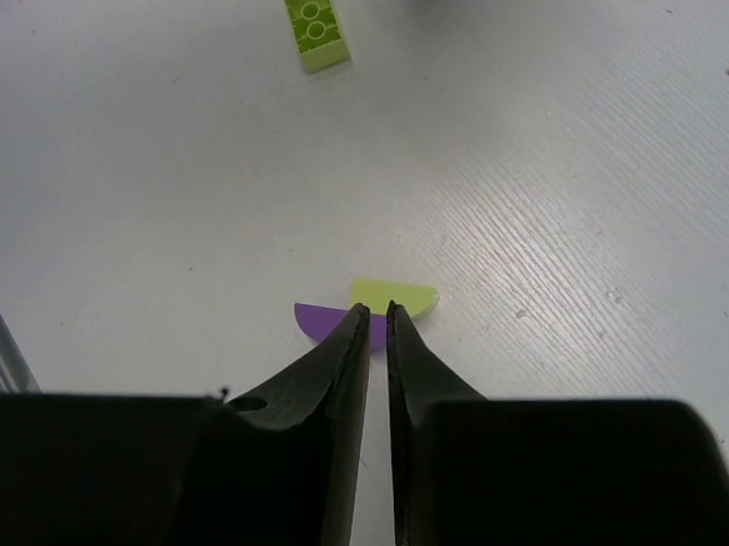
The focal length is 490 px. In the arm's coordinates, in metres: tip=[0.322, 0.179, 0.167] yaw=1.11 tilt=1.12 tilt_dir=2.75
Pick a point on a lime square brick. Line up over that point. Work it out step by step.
Lime square brick: pixel (312, 11)
Where the gripper would land: (424, 345)
Error right in the image ≈ -0.074 m
Error up in the image ≈ 0.223 m
Image right, in the arm's axes = (cos(yaw), sin(yaw)) = (cos(1.11), sin(1.11)) = (0.445, 0.896)
Image up, in the arm's axes = (-sin(yaw), cos(yaw)) = (-0.896, 0.445)
Move = error right · image right + error up · image up = -0.074 · (0.445, 0.896) + 0.223 · (-0.896, 0.445) = (-0.233, 0.033) m
Goal = tip + move = (0.322, 0.179) + (-0.233, 0.033) = (0.089, 0.212) m
Length of the move = √((-0.233)² + 0.033²) = 0.235 m
Lined up before the move (within 0.02 m)? 0.235 ≥ 0.02, so no
